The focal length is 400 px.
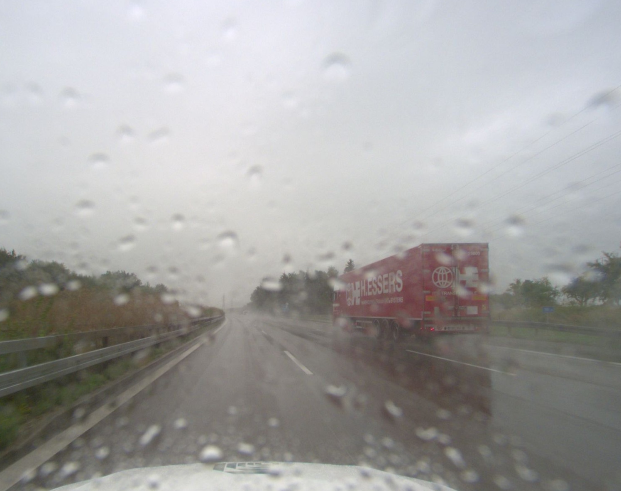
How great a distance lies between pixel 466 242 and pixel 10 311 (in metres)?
14.5

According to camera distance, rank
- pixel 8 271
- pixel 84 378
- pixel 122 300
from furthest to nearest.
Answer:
pixel 8 271
pixel 122 300
pixel 84 378

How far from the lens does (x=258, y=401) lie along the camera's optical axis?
6.39 meters

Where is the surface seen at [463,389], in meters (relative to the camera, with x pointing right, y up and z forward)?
(5.32, -5.09, 14.85)

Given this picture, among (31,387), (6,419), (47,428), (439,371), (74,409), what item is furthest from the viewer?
(439,371)

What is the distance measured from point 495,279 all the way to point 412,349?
3.83 m

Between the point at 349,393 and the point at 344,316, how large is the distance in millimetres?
21956

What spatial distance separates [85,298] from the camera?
10293 millimetres

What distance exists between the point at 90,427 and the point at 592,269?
41.4 metres

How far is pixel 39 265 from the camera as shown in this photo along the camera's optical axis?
56923 millimetres

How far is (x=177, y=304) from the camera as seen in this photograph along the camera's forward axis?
23.7 meters

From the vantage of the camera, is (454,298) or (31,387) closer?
(31,387)

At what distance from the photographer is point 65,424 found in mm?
4909

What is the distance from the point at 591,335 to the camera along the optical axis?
20.9 meters

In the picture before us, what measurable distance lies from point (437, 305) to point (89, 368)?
1197cm

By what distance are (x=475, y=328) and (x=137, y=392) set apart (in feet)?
41.0

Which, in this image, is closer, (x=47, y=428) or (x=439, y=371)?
(x=47, y=428)

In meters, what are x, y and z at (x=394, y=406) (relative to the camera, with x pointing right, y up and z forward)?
(1.30, -2.52, 6.41)

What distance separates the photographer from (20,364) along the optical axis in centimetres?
585

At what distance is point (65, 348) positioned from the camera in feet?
23.6

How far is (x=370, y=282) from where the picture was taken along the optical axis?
22.8m

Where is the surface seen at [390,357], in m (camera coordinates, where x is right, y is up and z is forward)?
(2.88, -4.15, 15.26)

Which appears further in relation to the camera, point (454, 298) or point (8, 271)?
point (8, 271)
